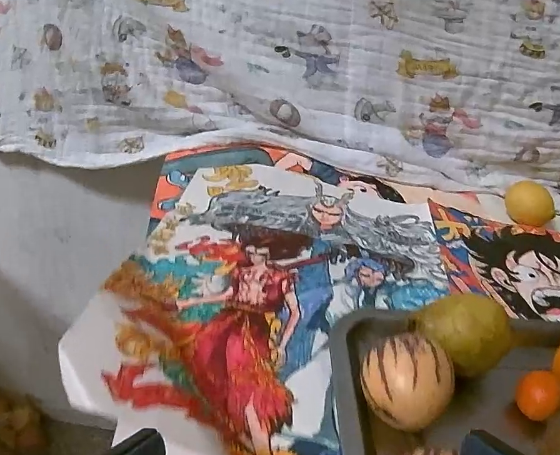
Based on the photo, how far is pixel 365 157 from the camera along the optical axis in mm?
536

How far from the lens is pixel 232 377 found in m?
0.26

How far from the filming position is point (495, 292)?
376 millimetres

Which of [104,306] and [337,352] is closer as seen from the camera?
[104,306]

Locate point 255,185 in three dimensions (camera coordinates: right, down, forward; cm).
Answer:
(-2.5, -4.3, 47.8)

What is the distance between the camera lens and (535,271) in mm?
411

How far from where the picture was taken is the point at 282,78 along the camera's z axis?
1.693ft

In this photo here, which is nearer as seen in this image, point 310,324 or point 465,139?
point 310,324

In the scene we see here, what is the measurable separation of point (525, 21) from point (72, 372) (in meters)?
0.56

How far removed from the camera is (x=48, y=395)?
0.84 meters

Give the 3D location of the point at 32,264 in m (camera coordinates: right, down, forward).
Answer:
(-0.406, 0.044, 0.683)

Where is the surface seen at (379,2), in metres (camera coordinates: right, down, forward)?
(0.102, -0.252, 0.459)

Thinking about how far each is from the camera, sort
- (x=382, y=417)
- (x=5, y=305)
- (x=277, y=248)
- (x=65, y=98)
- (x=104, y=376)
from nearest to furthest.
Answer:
(x=104, y=376)
(x=382, y=417)
(x=277, y=248)
(x=65, y=98)
(x=5, y=305)

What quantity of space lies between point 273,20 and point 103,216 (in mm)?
357

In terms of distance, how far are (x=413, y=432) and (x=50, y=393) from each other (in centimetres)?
84.6

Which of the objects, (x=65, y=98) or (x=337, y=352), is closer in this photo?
(x=337, y=352)

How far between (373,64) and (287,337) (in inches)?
13.35

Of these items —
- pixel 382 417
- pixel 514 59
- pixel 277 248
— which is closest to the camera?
pixel 382 417

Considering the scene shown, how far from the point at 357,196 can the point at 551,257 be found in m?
0.22

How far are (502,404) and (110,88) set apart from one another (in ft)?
1.71

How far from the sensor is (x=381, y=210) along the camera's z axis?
485 mm

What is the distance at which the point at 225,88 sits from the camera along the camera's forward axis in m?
0.52

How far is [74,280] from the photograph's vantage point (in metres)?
0.69
